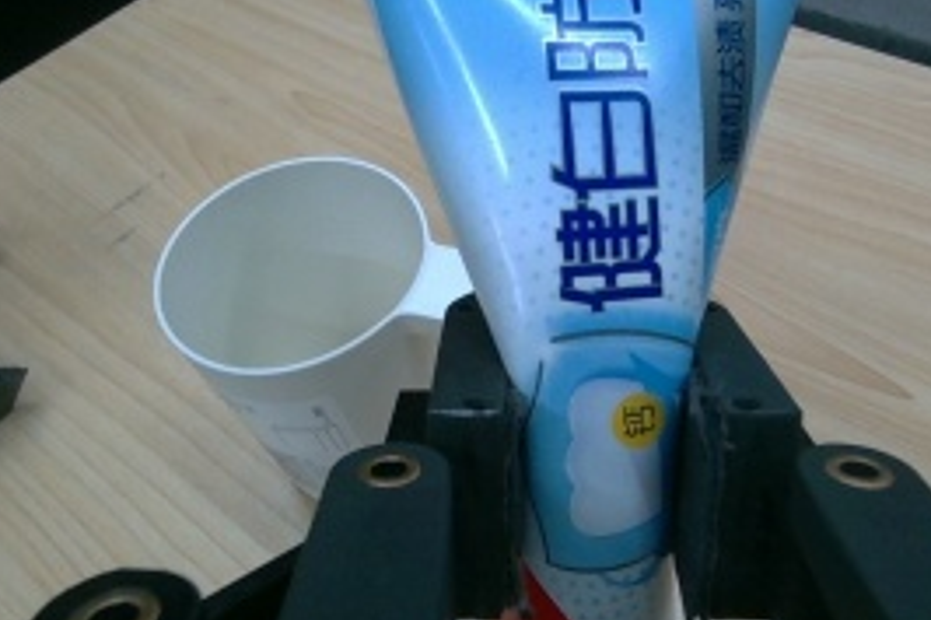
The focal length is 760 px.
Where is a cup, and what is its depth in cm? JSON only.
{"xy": [309, 281], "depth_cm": 25.0}
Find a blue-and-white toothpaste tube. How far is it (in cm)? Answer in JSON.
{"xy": [582, 1], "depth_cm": 7.7}
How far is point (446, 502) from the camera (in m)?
0.066
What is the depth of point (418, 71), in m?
0.080
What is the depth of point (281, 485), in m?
0.271
